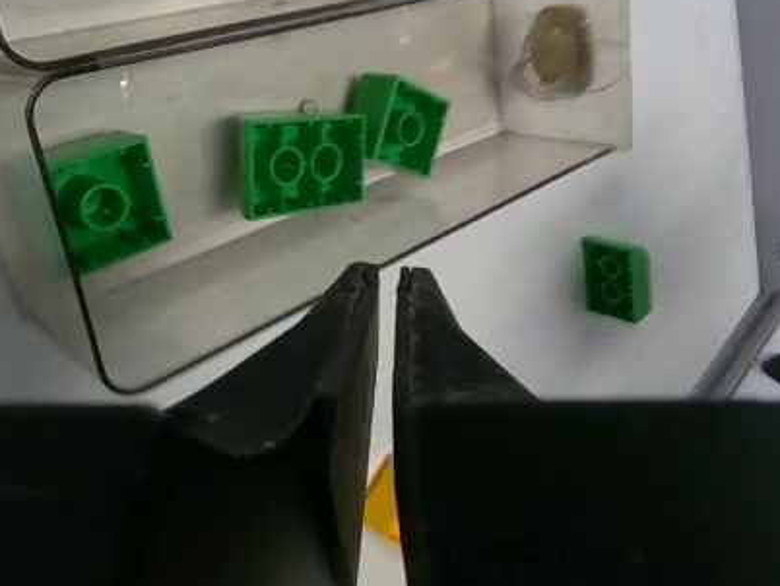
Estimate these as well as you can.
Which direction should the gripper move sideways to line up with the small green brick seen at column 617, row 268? Right.
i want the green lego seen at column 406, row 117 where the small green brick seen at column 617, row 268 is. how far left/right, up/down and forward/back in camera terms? 4.5 inches to the right; 2.7 inches down; 5.2 inches forward.
